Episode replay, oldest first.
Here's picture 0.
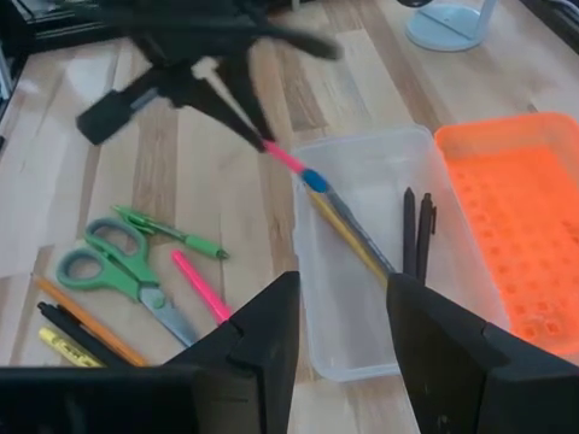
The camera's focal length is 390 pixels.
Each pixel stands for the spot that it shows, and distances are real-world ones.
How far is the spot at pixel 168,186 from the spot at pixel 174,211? approx. 3.7 cm
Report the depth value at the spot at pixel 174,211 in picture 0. approx. 39.1 cm
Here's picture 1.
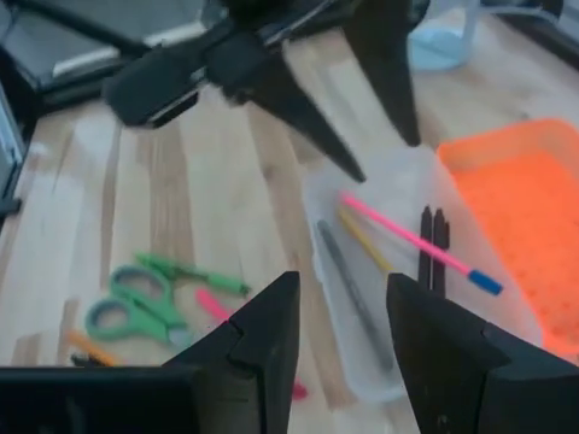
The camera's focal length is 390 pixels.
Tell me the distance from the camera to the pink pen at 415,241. approx. 32.9 cm
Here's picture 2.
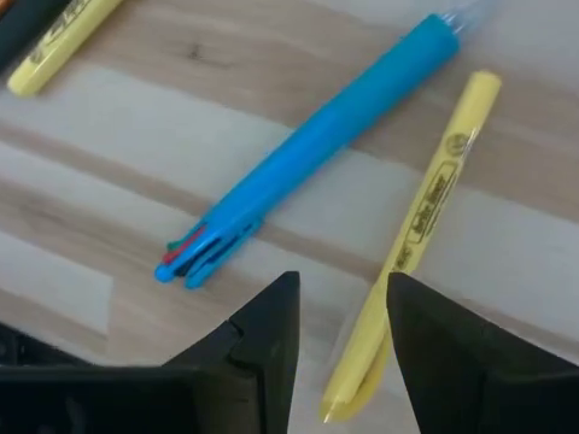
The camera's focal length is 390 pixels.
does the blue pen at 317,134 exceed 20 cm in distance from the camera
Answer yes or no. no
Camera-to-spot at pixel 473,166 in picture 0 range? approx. 37.0 cm
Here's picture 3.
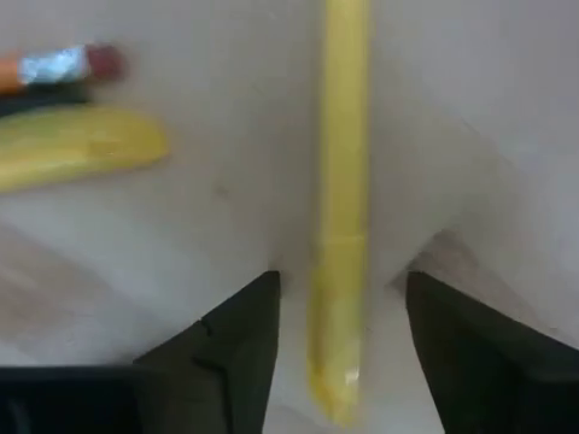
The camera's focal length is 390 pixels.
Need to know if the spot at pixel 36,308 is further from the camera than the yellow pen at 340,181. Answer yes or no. yes
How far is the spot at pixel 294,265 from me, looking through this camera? approx. 10.9 cm
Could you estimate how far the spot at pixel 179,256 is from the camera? approx. 11.0 cm
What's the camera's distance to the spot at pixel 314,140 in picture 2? approx. 12.1 cm
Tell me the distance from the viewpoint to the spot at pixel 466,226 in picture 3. approx. 10.2 cm
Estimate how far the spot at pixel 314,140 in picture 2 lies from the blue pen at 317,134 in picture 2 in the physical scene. approx. 0.2 cm
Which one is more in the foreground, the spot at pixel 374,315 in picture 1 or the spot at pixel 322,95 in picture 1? the spot at pixel 374,315 in picture 1
